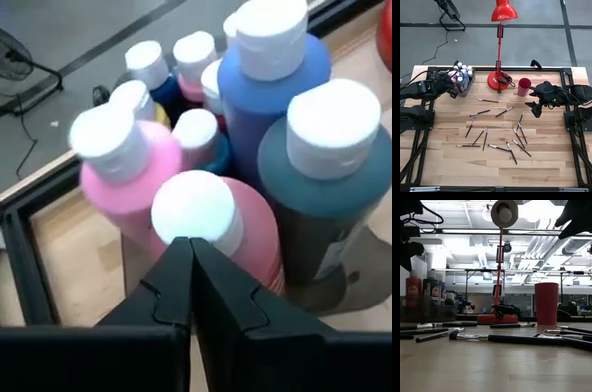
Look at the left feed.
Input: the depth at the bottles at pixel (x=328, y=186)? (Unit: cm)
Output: 12.2 cm
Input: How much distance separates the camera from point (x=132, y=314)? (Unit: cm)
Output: 6.2 cm
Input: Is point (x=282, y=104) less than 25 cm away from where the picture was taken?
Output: Yep
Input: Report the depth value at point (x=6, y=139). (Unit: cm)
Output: 149.3 cm
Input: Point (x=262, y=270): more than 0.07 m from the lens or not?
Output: Yep
